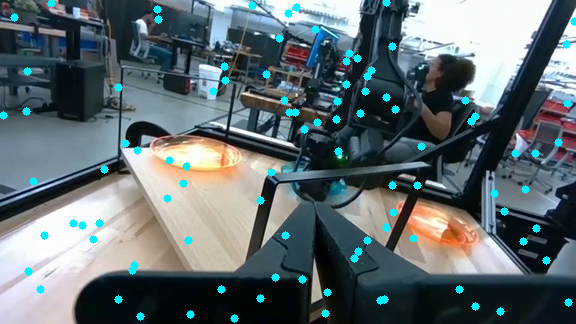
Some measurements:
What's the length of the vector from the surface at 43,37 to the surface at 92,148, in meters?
~1.61 m

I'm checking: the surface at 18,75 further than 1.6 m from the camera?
yes

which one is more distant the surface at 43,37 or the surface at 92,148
the surface at 43,37

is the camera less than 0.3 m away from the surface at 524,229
no

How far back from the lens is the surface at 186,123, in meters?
~3.57 m

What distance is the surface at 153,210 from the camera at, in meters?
~0.36 m

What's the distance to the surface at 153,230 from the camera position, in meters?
~0.39 m

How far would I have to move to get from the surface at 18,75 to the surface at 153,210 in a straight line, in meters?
~4.00 m

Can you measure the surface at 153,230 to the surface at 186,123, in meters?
~3.42 m

